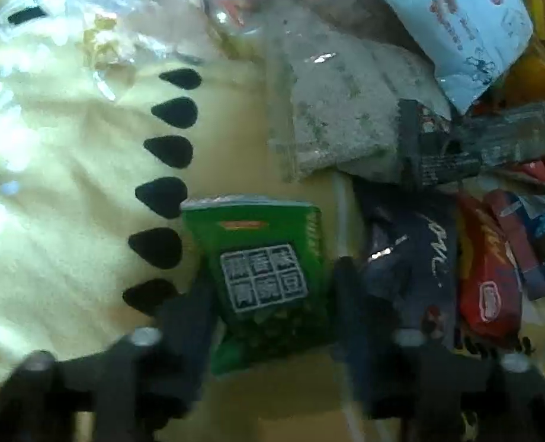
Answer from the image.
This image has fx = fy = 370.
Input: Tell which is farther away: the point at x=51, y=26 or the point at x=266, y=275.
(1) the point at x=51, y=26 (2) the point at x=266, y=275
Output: (1) the point at x=51, y=26
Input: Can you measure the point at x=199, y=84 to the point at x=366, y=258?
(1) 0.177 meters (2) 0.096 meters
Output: (2) 0.096 meters
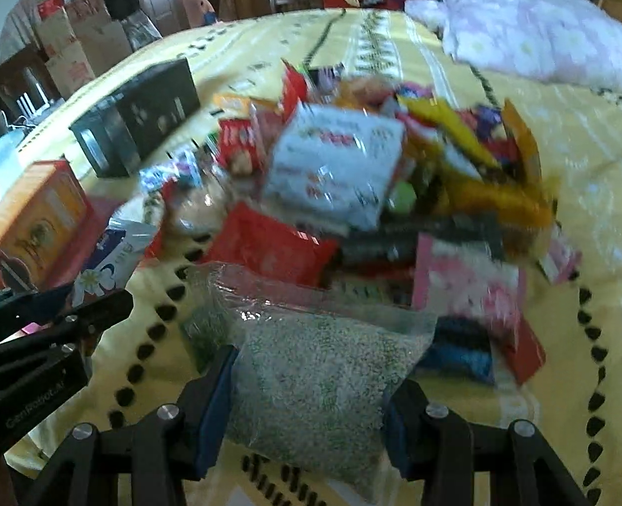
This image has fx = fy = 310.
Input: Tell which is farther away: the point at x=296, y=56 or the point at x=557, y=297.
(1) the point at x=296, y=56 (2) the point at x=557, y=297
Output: (1) the point at x=296, y=56
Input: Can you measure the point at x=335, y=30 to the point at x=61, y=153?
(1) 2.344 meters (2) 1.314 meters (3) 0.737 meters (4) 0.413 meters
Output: (3) 0.737 meters
